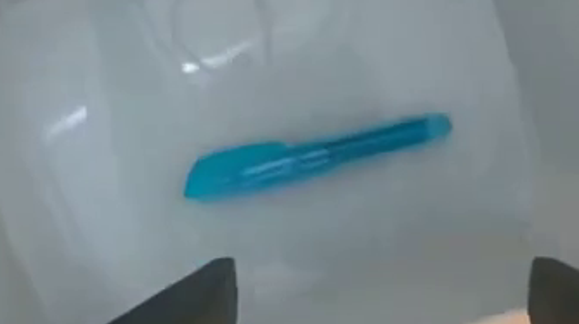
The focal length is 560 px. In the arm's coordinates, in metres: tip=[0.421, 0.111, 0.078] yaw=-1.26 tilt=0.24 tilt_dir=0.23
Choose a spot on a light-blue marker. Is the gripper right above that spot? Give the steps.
Light-blue marker: at (311, 156)
Going straight down, the gripper lands at: (361, 211)
Offset right in the picture ≈ -0.017 m
Offset up in the picture ≈ 0.019 m
Picture right, in the arm's axes = (cos(yaw), sin(yaw)) = (cos(-1.26), sin(-1.26)) = (0.306, -0.952)
Picture up, in the arm's axes = (-sin(yaw), cos(yaw)) = (0.952, 0.306)
Move = offset right × picture right + offset up × picture up = -0.017 × (0.306, -0.952) + 0.019 × (0.952, 0.306) = (0.013, 0.022) m
New position = tip + move = (0.421, 0.111) + (0.013, 0.022) = (0.434, 0.133) m
Distance to move = √(0.013² + 0.022²) = 0.026 m
Lined up (within 0.02 m)? 0.026 ≥ 0.02, so no
